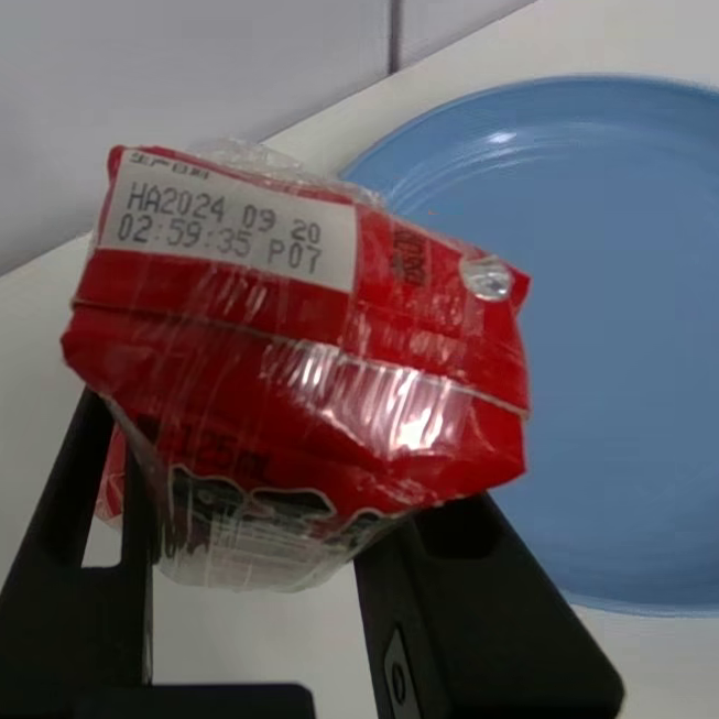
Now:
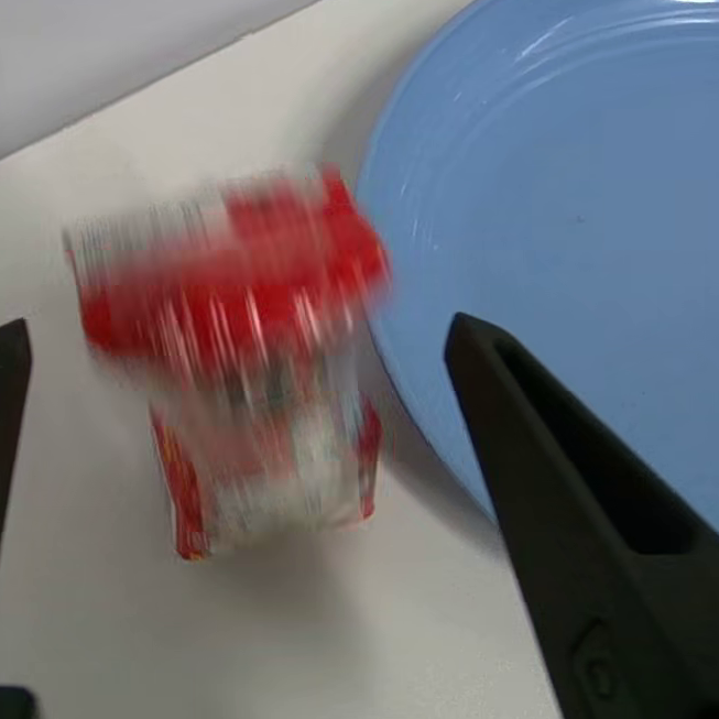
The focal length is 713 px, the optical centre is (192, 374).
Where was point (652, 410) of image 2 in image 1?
hidden
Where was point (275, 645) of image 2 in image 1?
[236, 594]
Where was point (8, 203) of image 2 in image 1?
[56, 280]
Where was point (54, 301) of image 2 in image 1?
hidden
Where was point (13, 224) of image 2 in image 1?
[59, 296]
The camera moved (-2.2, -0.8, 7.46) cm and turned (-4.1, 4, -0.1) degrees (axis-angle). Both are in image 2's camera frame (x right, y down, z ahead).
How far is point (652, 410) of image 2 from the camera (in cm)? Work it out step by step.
Same point in image 1: hidden, so can't triangulate
Depth ≈ 17.5 cm
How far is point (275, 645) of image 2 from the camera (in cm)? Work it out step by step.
Same point in image 1: (236, 594)
Lens distortion: small
Without the rotation = (236, 594) rotated by (4.1, -4, 0.1) degrees = (185, 539)
Shift in y = 539 - 645 = -106 px
Pixels from centre = 539 - 374 = 165 px
Depth = (focal length · move down - pixels from centre · move ahead) / shift = (713 · (-0.8) - 165 · 7.46) / (-106) = (-570.4 - 1230.9) / (-106) = -1801.3 / (-106) = 17.0 cm
